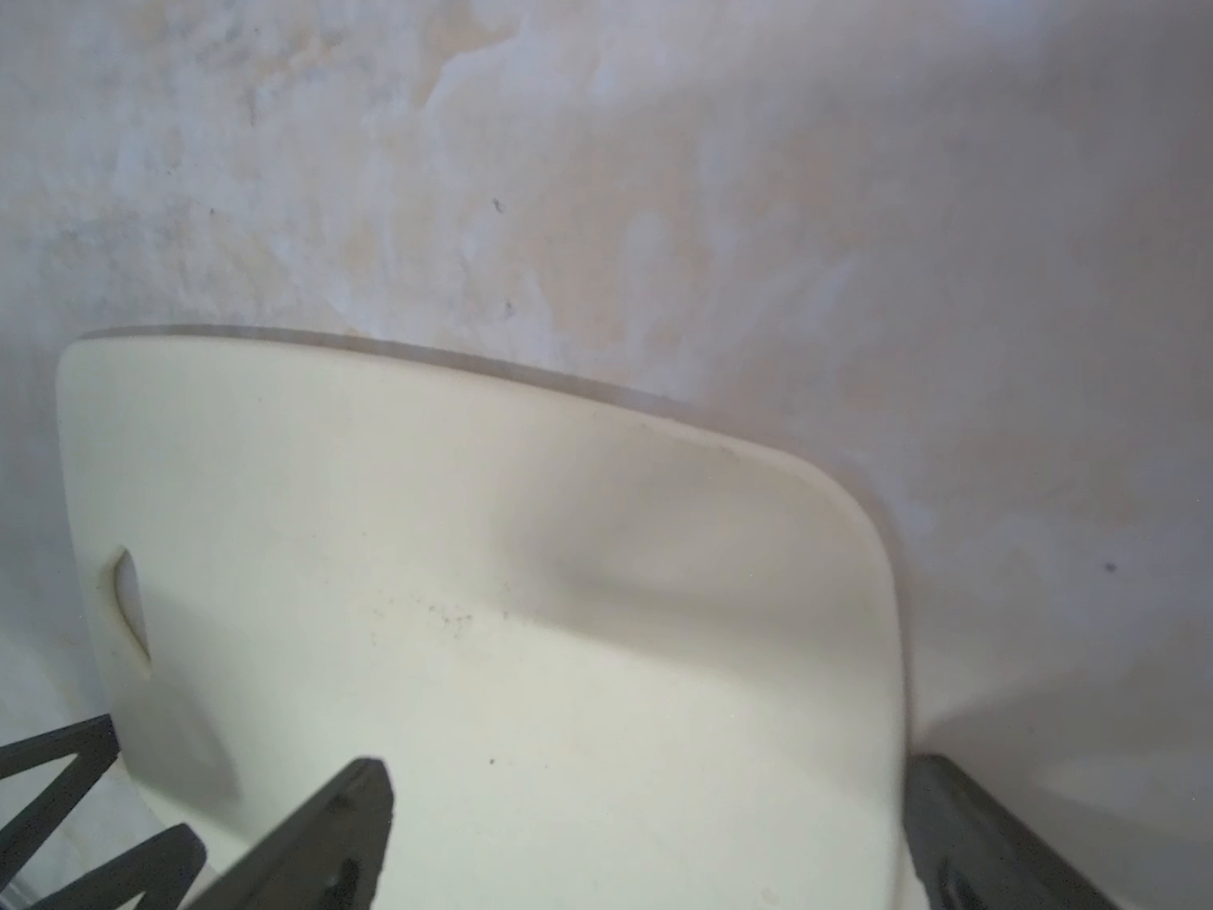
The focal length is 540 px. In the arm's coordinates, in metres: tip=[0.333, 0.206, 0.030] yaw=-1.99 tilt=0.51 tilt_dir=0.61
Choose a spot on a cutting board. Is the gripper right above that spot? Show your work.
Cutting board: at (548, 597)
Spot straight below the gripper: (678, 702)
Error right in the picture ≈ -0.030 m
Error up in the picture ≈ 0.015 m
Picture right, in the arm's axes = (cos(yaw), sin(yaw)) = (cos(-1.99), sin(-1.99)) = (-0.407, -0.913)
Picture up, in the arm's axes = (-sin(yaw), cos(yaw)) = (0.913, -0.407)
Move = error right × picture right + error up × picture up = -0.030 × (-0.407, -0.913) + 0.015 × (0.913, -0.407) = (0.026, 0.021) m
Target = tip + move = (0.333, 0.206) + (0.026, 0.021) = (0.359, 0.227) m
Length of the move = √(0.026² + 0.021²) = 0.033 m
Lined up (within 0.02 m)? 0.033 ≥ 0.02, so no
